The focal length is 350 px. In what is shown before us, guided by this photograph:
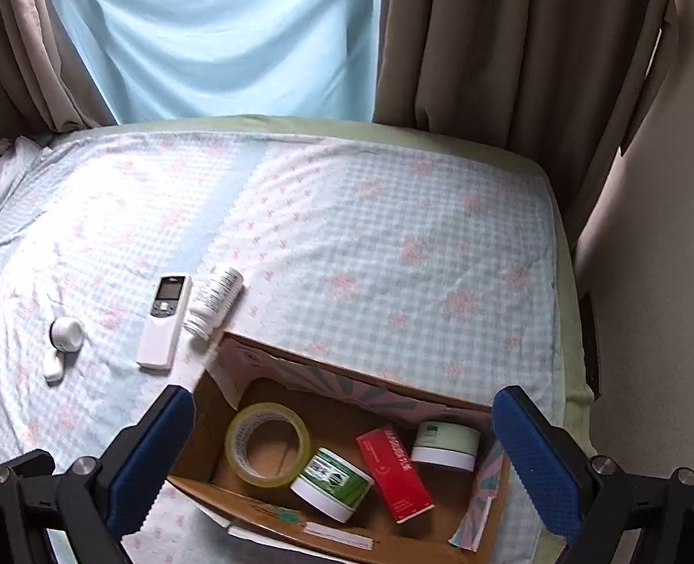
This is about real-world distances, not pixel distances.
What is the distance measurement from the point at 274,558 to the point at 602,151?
2.873 ft

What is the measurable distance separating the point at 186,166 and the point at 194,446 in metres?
0.589

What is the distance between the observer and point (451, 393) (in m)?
0.401

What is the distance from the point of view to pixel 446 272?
1.648ft

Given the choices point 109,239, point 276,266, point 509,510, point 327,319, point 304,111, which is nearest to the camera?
point 509,510

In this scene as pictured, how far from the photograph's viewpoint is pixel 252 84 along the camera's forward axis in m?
0.936

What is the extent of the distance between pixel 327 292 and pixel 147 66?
1.085 m

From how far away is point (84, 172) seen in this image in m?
0.723

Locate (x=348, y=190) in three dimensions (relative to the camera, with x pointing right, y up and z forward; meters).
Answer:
(0.003, 0.161, 0.609)

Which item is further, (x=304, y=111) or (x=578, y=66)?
(x=304, y=111)

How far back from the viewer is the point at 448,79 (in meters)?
0.627

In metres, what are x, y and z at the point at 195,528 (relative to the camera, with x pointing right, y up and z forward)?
(-0.179, -0.291, 0.316)

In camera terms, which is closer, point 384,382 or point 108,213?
point 384,382

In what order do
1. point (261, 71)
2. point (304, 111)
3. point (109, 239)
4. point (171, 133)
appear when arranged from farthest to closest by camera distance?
point (304, 111) → point (261, 71) → point (171, 133) → point (109, 239)

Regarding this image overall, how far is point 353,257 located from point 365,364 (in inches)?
6.63

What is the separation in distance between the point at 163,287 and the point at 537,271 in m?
0.585

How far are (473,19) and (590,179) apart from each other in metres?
0.414

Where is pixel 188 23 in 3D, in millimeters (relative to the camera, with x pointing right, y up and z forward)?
(-472, 780, 769)

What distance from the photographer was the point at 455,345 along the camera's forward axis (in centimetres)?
43.9

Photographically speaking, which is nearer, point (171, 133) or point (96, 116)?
point (171, 133)

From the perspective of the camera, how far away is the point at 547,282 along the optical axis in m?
0.479

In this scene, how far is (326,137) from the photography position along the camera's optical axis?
2.249 ft

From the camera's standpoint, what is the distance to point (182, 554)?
0.292 metres
